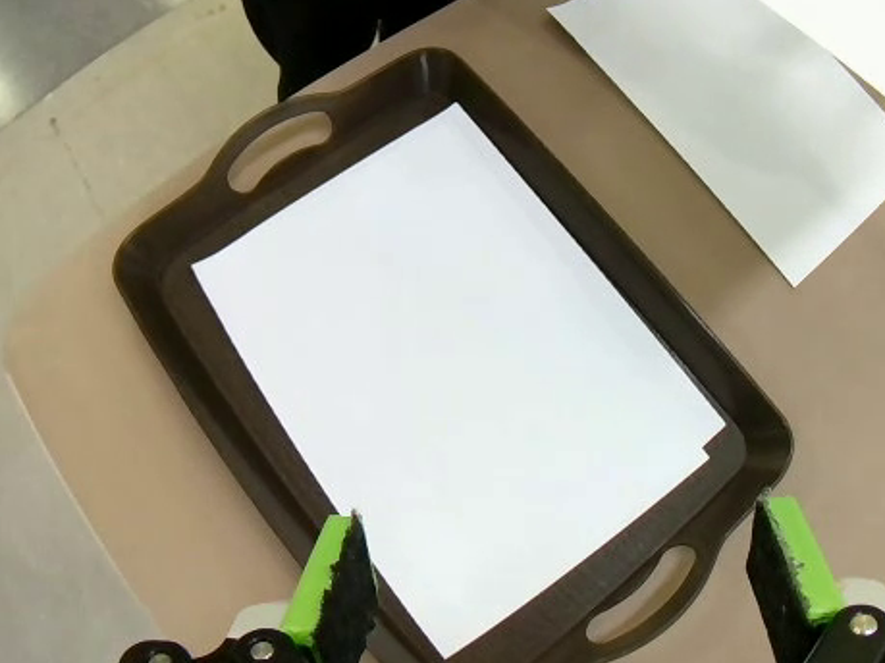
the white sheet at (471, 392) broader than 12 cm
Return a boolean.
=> True
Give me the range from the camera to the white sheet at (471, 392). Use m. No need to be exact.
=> ~0.43 m.
